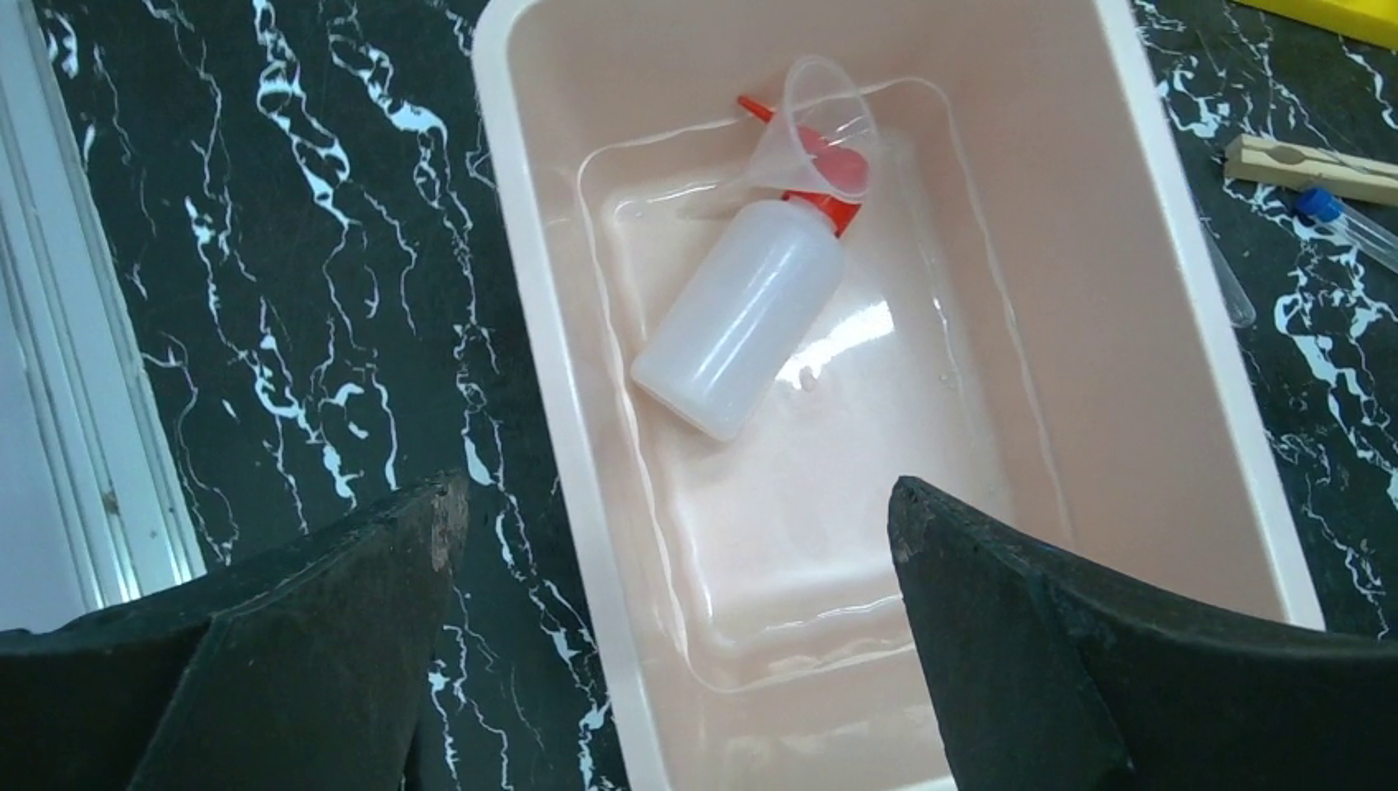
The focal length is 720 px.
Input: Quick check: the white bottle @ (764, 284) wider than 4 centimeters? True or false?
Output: true
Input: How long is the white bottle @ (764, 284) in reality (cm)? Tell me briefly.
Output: The longest side of the white bottle @ (764, 284) is approximately 11.5 centimeters.
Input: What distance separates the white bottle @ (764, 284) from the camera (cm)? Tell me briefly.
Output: The z-distance from the camera to the white bottle @ (764, 284) is 32.1 centimeters.
